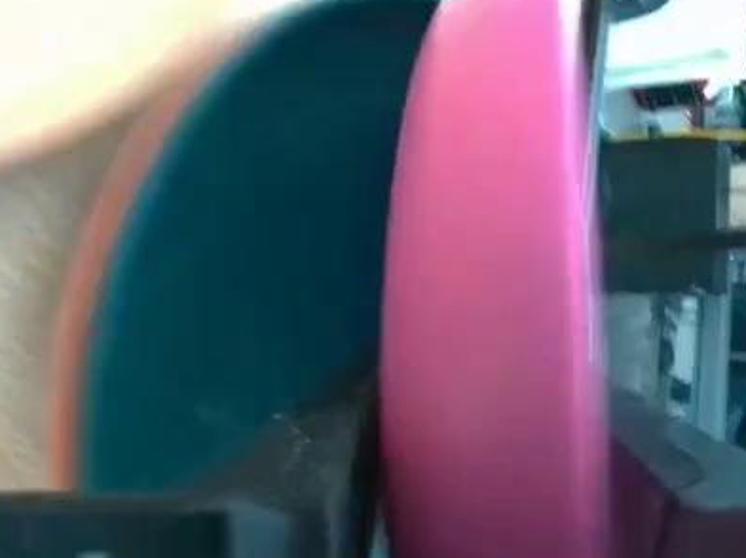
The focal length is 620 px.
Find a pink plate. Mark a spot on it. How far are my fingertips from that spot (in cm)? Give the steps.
Where the fingertips would meet: pixel (462, 361), depth ≈ 10.9 cm
Pink plate: pixel (492, 378), depth ≈ 6.8 cm
Ahead = object depth - fingertip depth = 6.8 - 10.9 = -4.1 cm
Right of the fingertips ≈ -0.1 cm
Down from the fingertips ≈ -0.5 cm
Total distance = sqrt(ahead^2 + right^2 + down^2) = sqrt((-4.1)^2 + (-0.1)^2 + (-0.5)^2) = 4.1 cm
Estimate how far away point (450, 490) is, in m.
0.069
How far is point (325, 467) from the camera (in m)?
0.062
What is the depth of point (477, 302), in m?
0.070
